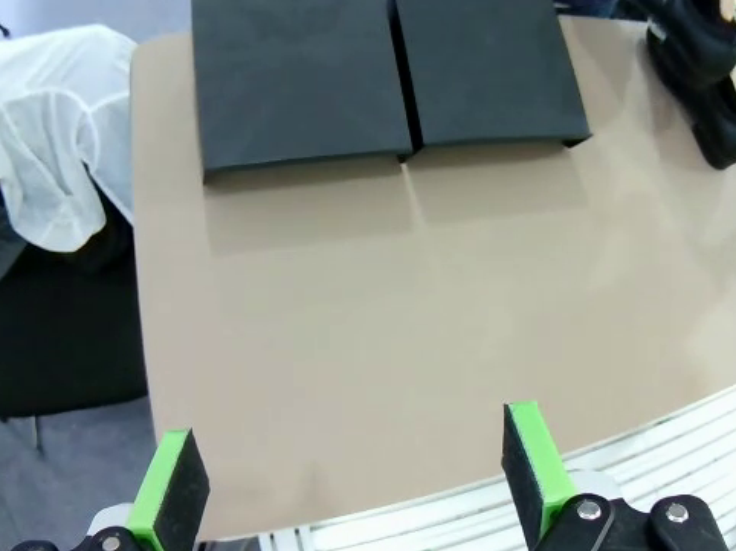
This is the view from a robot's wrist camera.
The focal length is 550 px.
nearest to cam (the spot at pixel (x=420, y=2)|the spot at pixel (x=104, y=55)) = The spot at pixel (x=420, y=2)
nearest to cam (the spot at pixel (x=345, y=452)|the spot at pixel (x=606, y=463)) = The spot at pixel (x=345, y=452)
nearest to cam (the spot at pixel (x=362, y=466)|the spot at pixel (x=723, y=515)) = The spot at pixel (x=362, y=466)
